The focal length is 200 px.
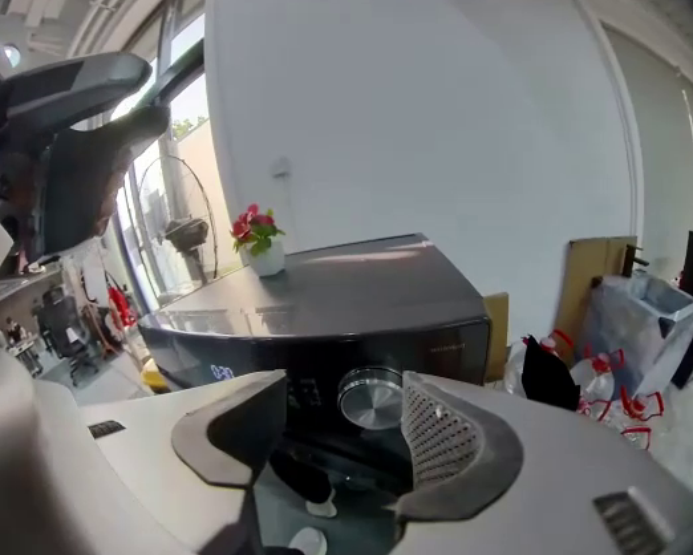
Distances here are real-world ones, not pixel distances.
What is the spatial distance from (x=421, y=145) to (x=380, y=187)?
251 millimetres

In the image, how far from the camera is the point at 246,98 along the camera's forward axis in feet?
2.482

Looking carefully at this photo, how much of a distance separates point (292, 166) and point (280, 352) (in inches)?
36.19

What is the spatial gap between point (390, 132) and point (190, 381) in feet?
3.291

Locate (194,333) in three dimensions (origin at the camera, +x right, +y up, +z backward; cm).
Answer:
(-19.1, -7.2, -20.9)

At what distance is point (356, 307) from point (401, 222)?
73.2 cm

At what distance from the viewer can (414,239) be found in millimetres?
508

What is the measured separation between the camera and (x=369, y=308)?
0.200 m

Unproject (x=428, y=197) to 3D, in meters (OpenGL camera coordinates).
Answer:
(0.348, 0.340, -0.785)

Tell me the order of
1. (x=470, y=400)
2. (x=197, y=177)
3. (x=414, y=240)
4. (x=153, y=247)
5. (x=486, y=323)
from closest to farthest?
(x=470, y=400)
(x=486, y=323)
(x=414, y=240)
(x=197, y=177)
(x=153, y=247)

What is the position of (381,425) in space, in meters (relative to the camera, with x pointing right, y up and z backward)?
(0.033, -0.136, -0.158)

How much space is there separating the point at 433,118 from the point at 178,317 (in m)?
1.044

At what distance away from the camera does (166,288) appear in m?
1.661

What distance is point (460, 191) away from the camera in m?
0.747

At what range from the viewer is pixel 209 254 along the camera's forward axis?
133.1cm

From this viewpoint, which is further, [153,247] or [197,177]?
[153,247]

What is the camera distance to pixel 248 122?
0.804 m

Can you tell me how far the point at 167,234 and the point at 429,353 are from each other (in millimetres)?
1140

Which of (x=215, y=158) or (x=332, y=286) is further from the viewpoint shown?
(x=215, y=158)

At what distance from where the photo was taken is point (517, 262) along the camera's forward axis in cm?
78.6

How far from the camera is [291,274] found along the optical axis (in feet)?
1.349

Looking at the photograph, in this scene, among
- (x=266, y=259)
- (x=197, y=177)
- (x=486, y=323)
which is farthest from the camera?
(x=197, y=177)

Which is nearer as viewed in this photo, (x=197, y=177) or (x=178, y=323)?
(x=178, y=323)
